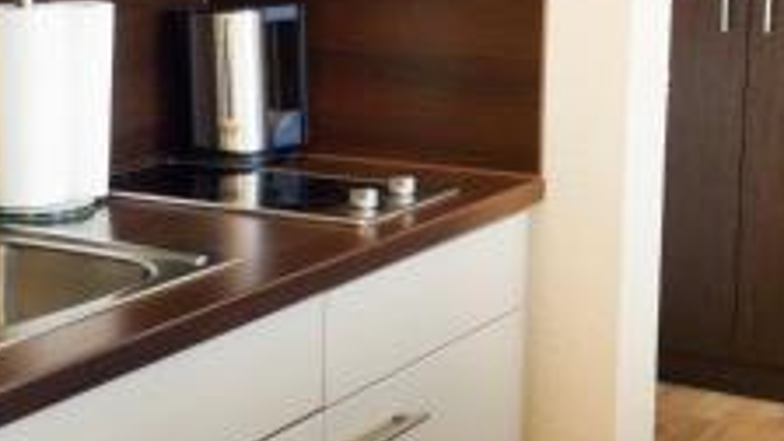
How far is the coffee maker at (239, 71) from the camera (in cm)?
253.7
